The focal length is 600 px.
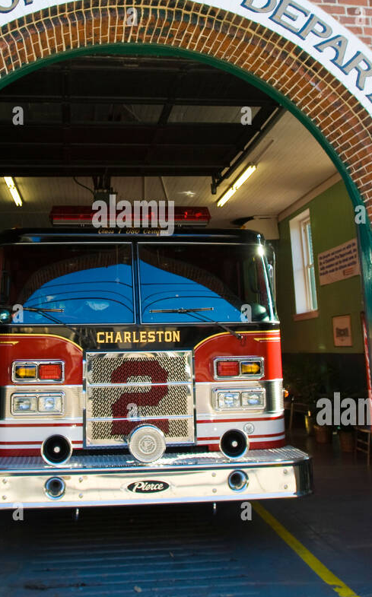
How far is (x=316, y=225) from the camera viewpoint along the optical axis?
1245cm

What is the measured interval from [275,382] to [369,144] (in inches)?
85.2

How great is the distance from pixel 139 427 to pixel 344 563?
2115 millimetres

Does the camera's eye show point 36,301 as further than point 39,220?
No

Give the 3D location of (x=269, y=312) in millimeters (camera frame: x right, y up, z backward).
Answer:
(760, -114, -5606)

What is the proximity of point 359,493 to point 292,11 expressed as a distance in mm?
5586

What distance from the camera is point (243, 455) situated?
16.4 ft

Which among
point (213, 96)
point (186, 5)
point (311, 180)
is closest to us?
point (186, 5)

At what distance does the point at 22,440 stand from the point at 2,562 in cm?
117

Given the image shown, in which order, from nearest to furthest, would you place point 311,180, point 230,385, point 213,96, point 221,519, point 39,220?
1. point 230,385
2. point 221,519
3. point 213,96
4. point 311,180
5. point 39,220

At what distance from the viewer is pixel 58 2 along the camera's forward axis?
13.6 ft

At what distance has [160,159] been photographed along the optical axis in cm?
1008

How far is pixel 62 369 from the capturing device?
503 cm

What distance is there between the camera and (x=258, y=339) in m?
5.41

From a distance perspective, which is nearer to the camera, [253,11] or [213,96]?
[253,11]

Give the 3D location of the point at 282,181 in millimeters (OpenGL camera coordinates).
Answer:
(1896, 2337, -11856)

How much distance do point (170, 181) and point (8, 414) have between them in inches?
301

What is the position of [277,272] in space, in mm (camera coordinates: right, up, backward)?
(2195, 659, -14751)

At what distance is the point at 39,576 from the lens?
495 centimetres

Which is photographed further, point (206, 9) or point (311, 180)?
point (311, 180)

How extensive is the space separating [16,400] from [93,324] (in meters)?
0.90

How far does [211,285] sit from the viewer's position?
5550 millimetres

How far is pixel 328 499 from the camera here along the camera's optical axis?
7.32m
